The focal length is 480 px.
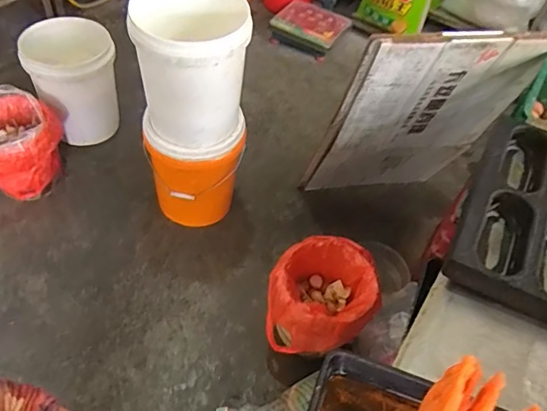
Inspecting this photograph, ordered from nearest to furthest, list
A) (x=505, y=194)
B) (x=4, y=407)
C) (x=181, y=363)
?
(x=4, y=407) < (x=505, y=194) < (x=181, y=363)

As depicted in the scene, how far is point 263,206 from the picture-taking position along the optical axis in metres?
1.81

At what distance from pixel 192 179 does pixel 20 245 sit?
0.62 m

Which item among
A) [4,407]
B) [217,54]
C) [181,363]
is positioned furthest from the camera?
[181,363]

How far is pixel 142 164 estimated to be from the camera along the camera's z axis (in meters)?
1.94

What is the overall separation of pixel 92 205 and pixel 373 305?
1.07 m

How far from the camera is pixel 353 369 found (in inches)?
24.35

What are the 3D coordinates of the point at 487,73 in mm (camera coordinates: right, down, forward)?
(557, -341, 1310)

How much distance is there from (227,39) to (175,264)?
739 millimetres

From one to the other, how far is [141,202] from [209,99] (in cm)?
67.5

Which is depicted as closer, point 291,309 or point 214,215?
point 291,309

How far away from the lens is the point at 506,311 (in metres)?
0.73

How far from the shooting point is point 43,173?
5.278 ft

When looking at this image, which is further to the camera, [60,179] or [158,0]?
[60,179]

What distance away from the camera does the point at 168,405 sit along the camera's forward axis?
1.27 meters

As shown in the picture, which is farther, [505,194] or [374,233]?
[374,233]

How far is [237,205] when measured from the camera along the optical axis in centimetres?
178.9

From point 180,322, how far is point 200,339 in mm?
86

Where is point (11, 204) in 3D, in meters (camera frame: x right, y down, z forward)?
(-0.896, -0.003, 1.615)

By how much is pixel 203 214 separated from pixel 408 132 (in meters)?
0.72

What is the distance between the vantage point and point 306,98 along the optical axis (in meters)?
2.26

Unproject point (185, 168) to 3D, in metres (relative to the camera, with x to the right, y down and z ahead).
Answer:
(-0.268, -0.110, 1.464)

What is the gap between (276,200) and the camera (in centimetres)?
187.0
